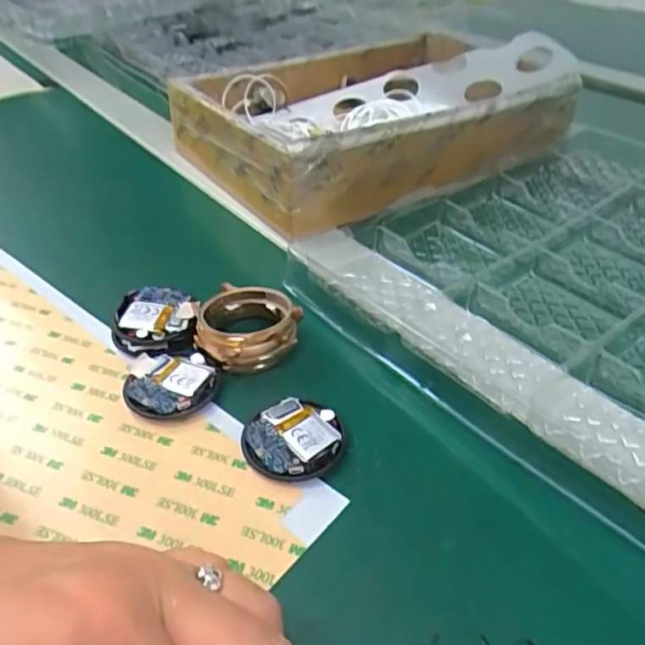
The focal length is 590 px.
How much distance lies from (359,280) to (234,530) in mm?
160

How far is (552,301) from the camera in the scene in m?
0.327

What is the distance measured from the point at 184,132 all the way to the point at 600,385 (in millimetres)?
353

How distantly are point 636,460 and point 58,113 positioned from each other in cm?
59.3

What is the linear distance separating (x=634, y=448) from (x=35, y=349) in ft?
0.923

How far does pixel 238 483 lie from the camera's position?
0.232 m

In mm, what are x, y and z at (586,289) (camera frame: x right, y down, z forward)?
(152, -19, 338)

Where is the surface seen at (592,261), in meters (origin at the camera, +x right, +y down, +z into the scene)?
(0.167, -0.038, 0.363)

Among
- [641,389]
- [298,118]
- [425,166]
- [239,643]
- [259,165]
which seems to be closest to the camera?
[239,643]

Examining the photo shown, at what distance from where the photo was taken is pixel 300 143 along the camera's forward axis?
344mm

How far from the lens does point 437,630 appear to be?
18.8 cm

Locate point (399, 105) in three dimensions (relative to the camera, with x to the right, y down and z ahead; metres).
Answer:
(0.063, -0.176, 0.474)

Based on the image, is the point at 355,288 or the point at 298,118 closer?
the point at 355,288

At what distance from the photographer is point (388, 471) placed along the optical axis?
0.238 m

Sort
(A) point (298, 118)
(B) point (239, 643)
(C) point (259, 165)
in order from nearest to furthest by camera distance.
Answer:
(B) point (239, 643), (C) point (259, 165), (A) point (298, 118)

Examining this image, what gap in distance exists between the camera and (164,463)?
0.241 m

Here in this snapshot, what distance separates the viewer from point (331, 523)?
0.218 m

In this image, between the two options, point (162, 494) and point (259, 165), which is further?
point (259, 165)

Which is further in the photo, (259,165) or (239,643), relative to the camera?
(259,165)

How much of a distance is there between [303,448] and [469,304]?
132 millimetres

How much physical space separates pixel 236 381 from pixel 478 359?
0.116 m

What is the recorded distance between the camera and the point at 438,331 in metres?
0.297

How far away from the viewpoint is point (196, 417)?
0.257 meters
